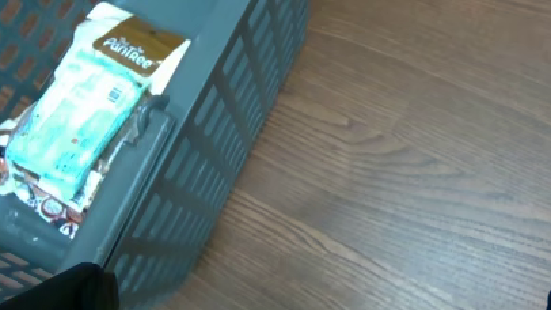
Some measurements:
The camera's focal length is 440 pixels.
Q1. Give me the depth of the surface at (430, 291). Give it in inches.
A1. 16.5in

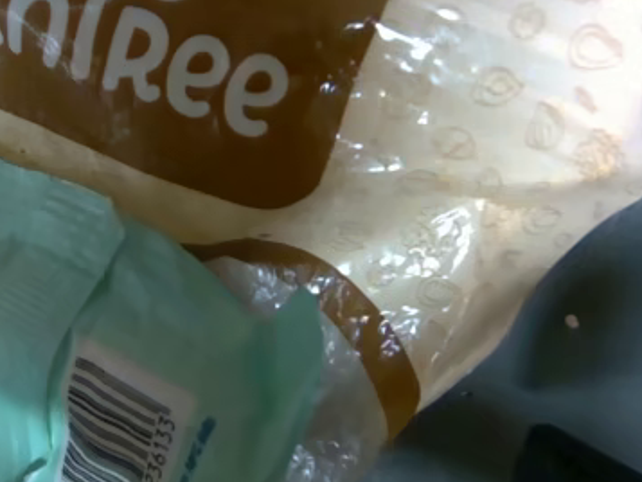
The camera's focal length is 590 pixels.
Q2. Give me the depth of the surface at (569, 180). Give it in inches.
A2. 3.2in

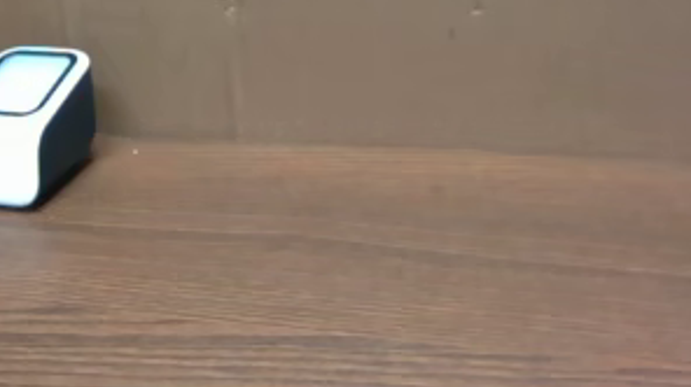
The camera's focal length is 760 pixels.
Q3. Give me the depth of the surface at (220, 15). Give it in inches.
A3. 24.0in

